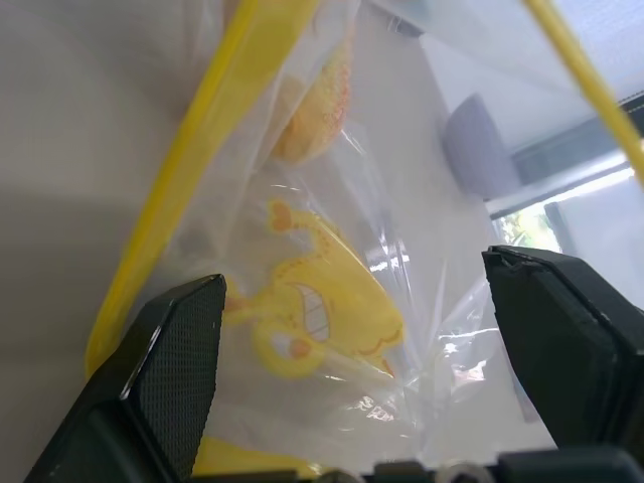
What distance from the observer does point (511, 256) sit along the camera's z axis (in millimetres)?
88

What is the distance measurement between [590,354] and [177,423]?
72 millimetres

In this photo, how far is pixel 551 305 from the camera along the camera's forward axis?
0.230 feet

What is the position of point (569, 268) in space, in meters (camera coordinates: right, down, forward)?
(0.047, 0.005, 0.074)

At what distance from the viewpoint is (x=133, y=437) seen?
0.063 m

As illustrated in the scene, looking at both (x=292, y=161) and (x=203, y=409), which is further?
(x=292, y=161)

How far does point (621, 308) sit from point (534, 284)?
15 millimetres

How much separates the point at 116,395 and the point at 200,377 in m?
0.026

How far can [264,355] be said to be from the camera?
0.116 m

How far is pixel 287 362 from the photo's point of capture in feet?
0.399

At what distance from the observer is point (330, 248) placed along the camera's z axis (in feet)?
0.511

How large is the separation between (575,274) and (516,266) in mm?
14

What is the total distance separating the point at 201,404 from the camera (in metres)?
0.085

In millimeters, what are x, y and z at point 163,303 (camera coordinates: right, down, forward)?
(-30, 12, 77)

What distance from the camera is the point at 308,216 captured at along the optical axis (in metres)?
0.159

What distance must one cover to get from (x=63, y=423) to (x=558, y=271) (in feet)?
0.286

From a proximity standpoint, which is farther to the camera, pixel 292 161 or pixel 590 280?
pixel 292 161

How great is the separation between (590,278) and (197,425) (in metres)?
0.081

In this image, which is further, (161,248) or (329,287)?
(329,287)

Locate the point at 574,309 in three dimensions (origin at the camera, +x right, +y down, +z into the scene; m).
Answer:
(0.043, 0.011, 0.066)

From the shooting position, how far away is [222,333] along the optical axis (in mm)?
109
